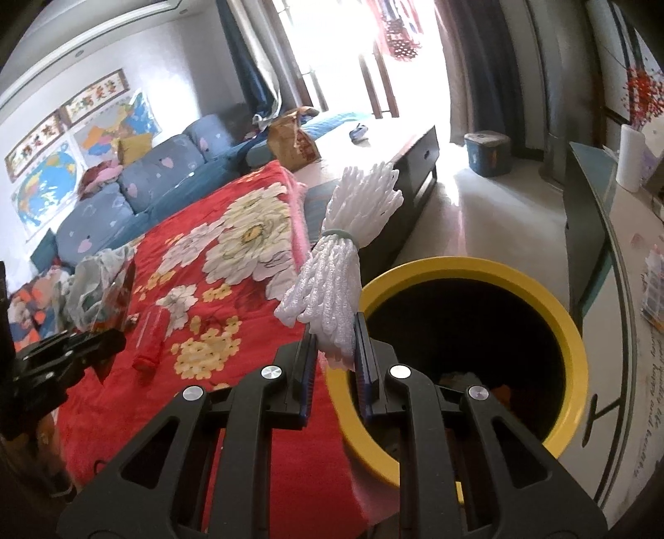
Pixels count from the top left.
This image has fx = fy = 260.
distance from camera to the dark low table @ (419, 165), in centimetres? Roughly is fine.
110cm
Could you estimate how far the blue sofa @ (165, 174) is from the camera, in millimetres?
2108mm
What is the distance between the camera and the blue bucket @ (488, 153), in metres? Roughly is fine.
1.25m
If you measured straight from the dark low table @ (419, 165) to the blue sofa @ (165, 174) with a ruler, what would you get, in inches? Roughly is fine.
94in
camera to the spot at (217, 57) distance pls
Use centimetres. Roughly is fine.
230cm
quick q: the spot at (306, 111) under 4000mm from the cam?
Yes
